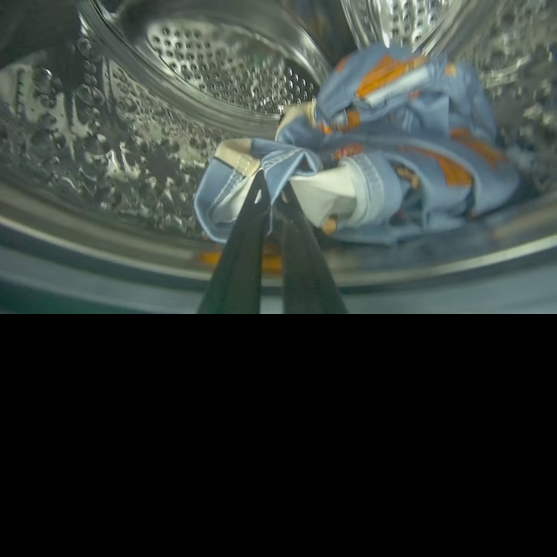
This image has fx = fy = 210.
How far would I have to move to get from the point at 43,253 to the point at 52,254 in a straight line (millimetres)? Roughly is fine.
4mm

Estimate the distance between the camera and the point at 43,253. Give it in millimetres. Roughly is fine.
110mm

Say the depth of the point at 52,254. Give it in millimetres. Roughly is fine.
112mm

